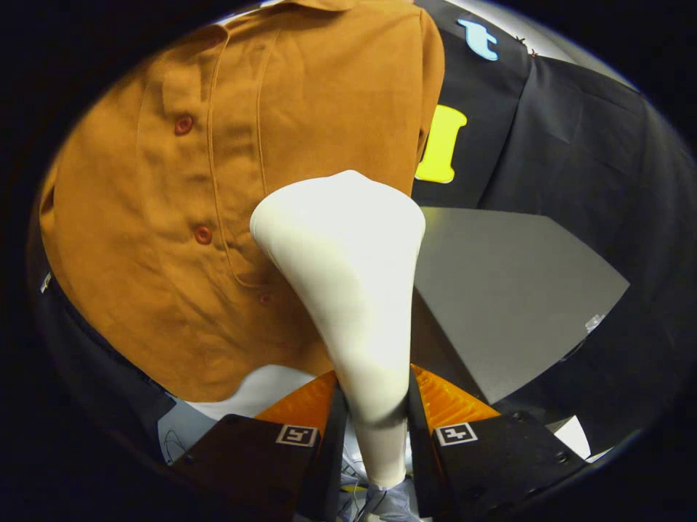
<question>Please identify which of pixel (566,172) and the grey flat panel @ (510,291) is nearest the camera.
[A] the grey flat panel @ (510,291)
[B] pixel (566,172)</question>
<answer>[A]</answer>
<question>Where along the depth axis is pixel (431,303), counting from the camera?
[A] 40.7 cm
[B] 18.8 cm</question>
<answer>[B]</answer>
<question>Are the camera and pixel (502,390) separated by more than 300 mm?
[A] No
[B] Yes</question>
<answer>[A]</answer>
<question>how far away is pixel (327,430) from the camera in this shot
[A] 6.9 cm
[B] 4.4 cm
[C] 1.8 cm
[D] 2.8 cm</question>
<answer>[A]</answer>
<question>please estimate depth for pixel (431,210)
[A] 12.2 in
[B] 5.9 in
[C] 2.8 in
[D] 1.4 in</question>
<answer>[A]</answer>
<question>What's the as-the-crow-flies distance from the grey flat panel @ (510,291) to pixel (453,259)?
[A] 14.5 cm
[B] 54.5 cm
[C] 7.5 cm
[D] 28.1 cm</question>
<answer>[C]</answer>
